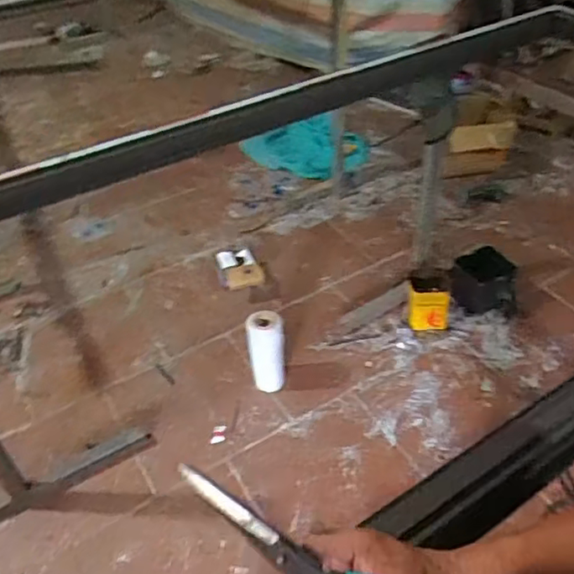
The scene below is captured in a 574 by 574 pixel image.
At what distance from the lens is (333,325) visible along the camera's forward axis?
185.6 centimetres

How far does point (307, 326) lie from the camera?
1.842 meters

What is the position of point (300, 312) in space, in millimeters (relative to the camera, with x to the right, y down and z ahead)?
(40, 78, 1847)

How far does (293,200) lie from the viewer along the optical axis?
2414 millimetres

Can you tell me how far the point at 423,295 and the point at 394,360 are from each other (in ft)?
0.702

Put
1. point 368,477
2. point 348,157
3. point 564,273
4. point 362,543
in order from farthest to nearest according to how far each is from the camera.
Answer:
point 348,157 → point 564,273 → point 368,477 → point 362,543

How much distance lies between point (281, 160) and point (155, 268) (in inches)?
31.56

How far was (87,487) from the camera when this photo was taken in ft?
5.048

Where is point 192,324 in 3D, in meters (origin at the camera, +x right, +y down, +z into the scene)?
(-0.309, 0.122, 1.990)

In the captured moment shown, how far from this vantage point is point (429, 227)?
2.304m

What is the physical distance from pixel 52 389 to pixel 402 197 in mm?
1476

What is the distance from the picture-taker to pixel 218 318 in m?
1.995

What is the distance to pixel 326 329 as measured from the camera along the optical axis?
184.8cm

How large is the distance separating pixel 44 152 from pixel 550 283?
7.142 feet

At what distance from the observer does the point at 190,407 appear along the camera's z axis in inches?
65.92

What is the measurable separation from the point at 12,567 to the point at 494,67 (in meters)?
1.642

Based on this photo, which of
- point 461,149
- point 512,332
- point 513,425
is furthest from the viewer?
point 461,149

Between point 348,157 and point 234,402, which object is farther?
point 348,157

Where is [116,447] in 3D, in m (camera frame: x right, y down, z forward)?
(-0.446, 0.420, 1.602)

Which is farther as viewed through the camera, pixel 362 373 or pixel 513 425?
pixel 362 373

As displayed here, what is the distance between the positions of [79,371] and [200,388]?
40.7 centimetres

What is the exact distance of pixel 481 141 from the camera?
2386 millimetres

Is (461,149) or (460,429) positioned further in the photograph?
(461,149)
